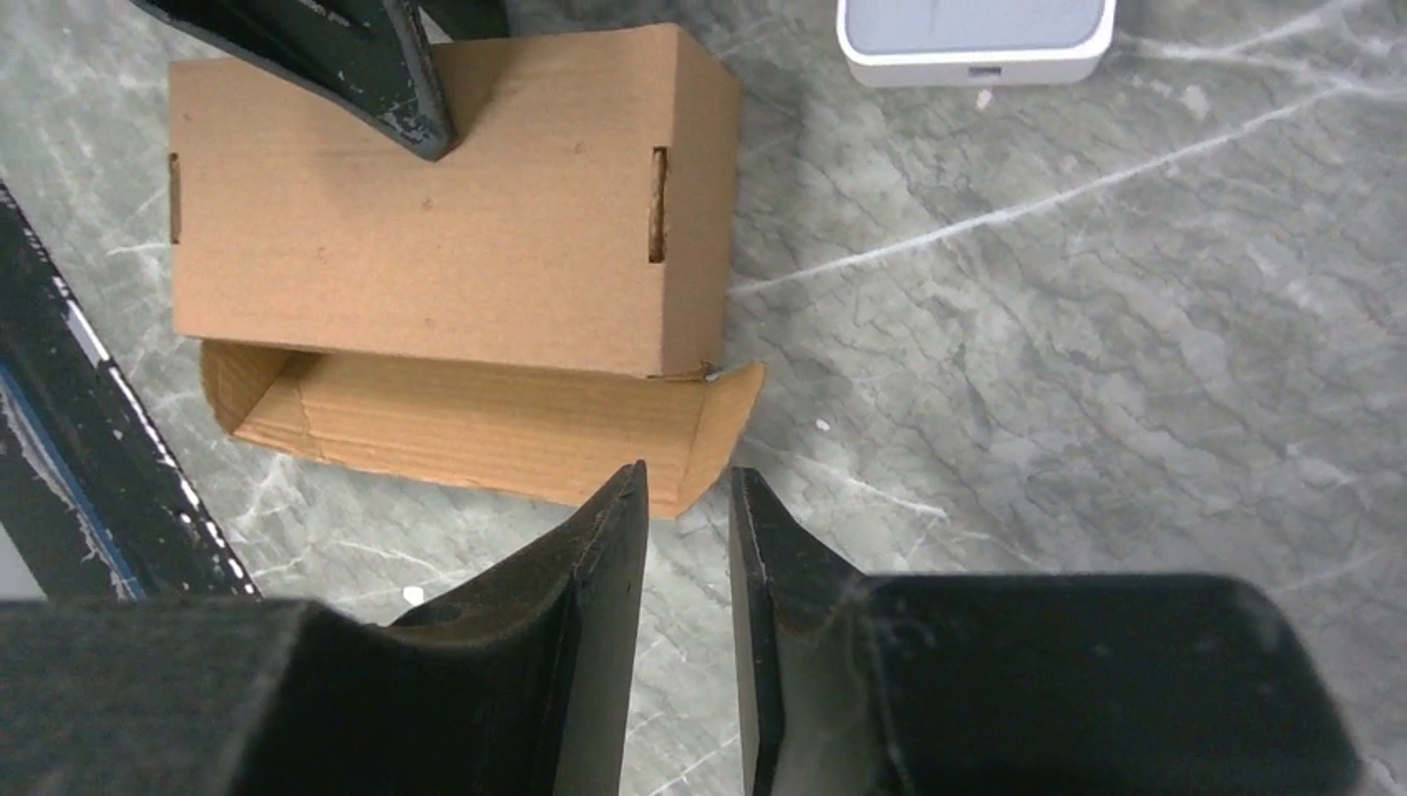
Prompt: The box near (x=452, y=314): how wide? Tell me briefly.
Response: The box near (x=452, y=314) is approximately 18.7 cm in width.

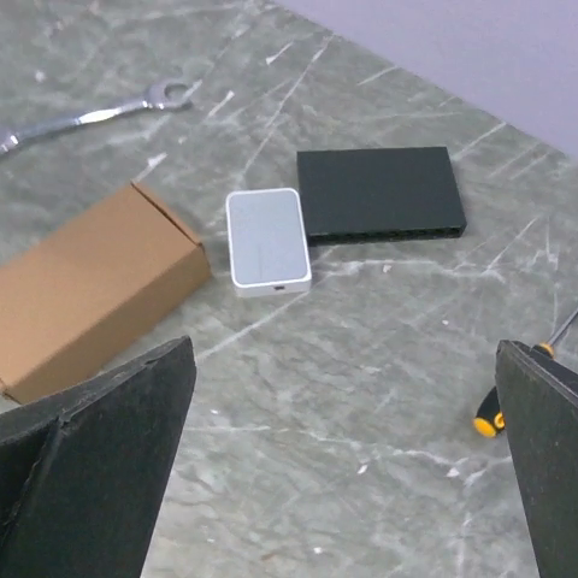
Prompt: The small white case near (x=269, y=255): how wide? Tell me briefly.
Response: The small white case near (x=269, y=255) is approximately 6.9 cm in width.

